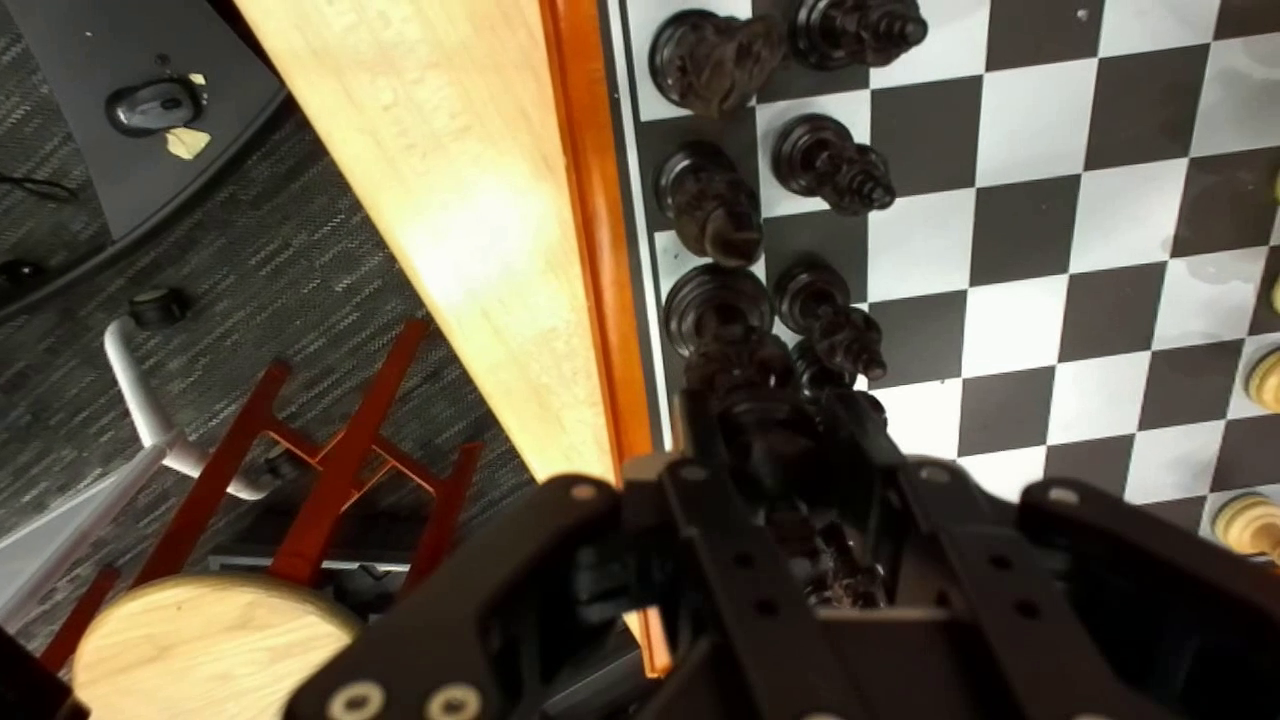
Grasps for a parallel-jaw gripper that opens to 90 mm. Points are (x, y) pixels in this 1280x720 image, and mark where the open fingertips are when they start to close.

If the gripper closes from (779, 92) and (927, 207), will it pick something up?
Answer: Yes

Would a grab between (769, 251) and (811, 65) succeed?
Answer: No

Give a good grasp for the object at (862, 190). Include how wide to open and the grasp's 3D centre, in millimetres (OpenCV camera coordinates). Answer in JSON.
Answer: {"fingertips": [[820, 260], [876, 80]], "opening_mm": 56, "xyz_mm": [63, -58, 226]}

